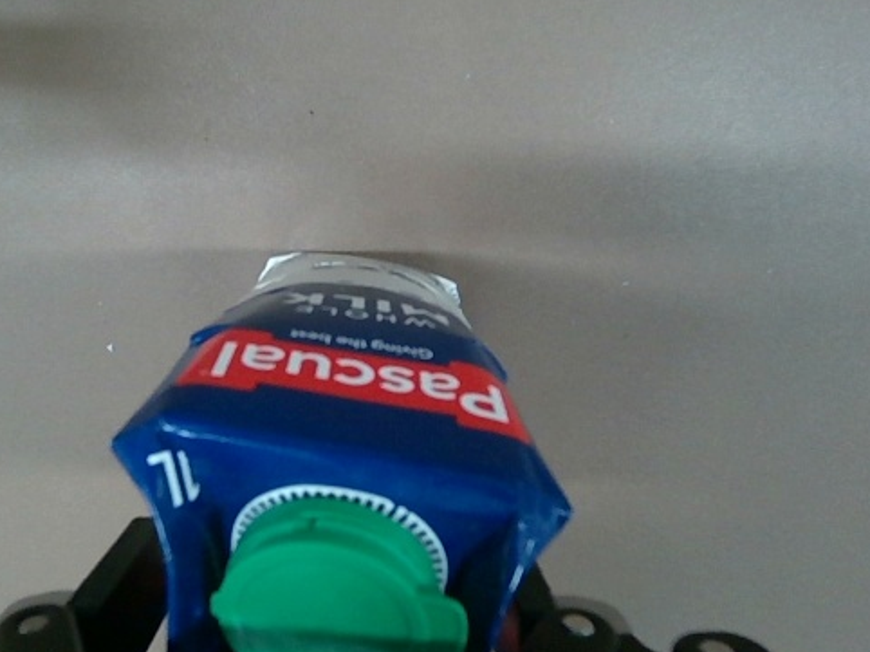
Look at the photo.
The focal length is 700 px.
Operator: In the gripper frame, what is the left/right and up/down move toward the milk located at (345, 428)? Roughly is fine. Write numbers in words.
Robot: one centimetre to the right, then five centimetres up
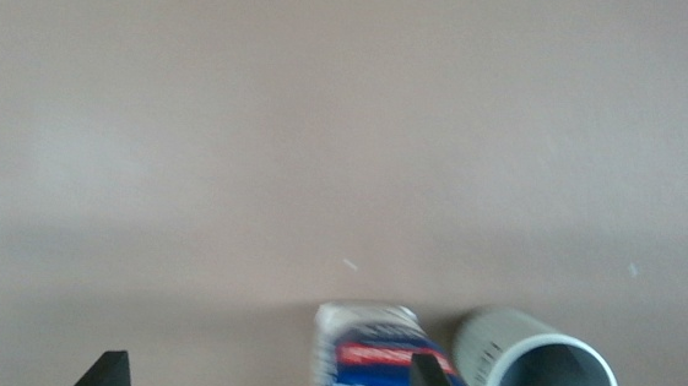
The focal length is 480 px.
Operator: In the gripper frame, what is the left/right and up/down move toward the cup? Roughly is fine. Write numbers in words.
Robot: twenty-one centimetres to the right, then ten centimetres down
